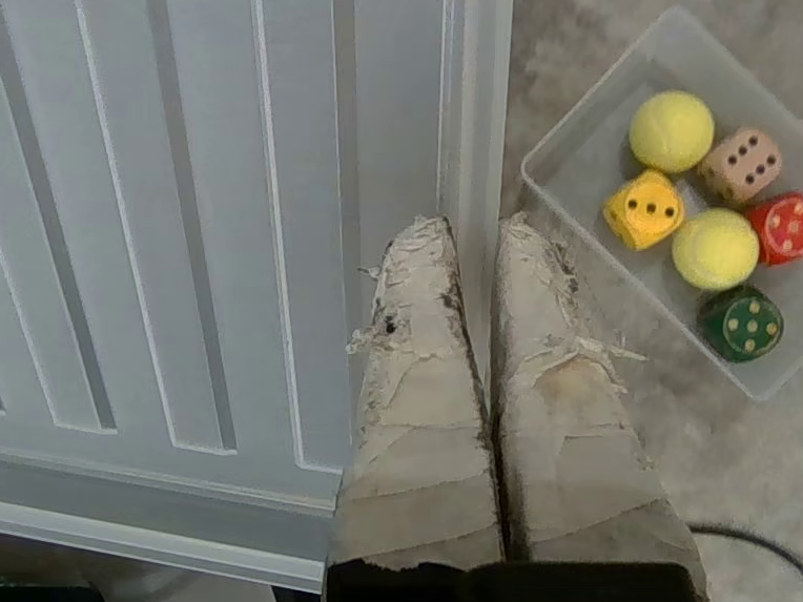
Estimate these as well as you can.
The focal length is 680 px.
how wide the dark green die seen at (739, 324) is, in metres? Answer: My estimate is 0.062 metres.
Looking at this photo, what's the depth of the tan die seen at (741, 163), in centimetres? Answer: About 52.4 centimetres from the camera.
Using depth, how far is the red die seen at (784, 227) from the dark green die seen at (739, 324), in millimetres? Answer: I'd say 81 millimetres.
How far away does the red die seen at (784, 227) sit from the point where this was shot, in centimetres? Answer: It's roughly 51.7 centimetres from the lens.
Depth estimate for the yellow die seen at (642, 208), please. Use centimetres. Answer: 52.6 centimetres.
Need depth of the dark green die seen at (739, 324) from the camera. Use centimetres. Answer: The depth is 52.2 centimetres.
